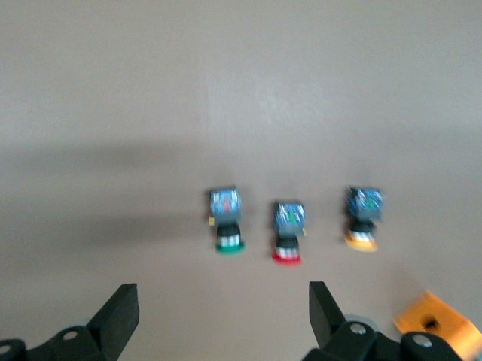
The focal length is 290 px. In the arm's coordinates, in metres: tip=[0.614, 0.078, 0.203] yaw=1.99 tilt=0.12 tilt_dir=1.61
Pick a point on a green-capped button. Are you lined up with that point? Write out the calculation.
Green-capped button: pixel (227, 219)
Spot straight below the gripper: (214, 209)
Offset right in the image ~ 0.015 m
Offset up in the image ~ -0.013 m
Image right, in the arm's axes = (cos(yaw), sin(yaw)) = (cos(1.99), sin(1.99)) = (-0.407, 0.913)
Image up, in the arm's axes = (-sin(yaw), cos(yaw)) = (-0.913, -0.407)
Move = offset right * image right + offset up * image up = 0.015 * (-0.407, 0.913) + (-0.013) * (-0.913, -0.407) = (0.006, 0.019) m
Target = tip + move = (0.614, 0.078) + (0.006, 0.019) = (0.620, 0.097) m
Length of the move = sqrt(0.006**2 + 0.019**2) = 0.01992 m
Lined up (within 0.02 m)? 0.01992 < 0.02, so yes
